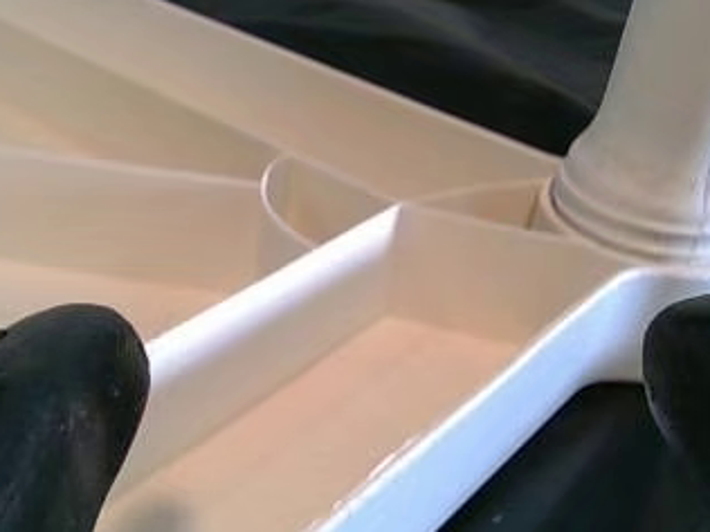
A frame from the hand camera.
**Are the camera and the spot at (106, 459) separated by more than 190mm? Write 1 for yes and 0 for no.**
0

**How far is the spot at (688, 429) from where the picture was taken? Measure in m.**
The spot at (688, 429) sits about 0.092m away.

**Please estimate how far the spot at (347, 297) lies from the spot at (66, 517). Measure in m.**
My estimate is 0.126m.

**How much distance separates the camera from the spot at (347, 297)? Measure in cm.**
Depth: 20.2cm.

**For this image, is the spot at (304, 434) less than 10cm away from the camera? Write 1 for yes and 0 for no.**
0

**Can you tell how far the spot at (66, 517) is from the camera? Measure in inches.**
Estimated at 3.1in.

